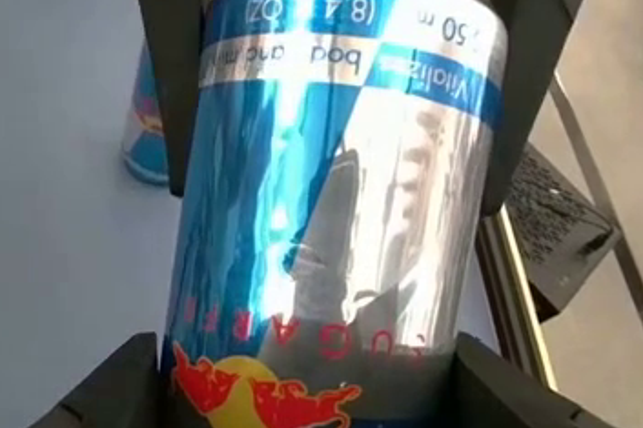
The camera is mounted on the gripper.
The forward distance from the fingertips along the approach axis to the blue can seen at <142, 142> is 29cm.
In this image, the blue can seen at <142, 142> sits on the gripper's left.
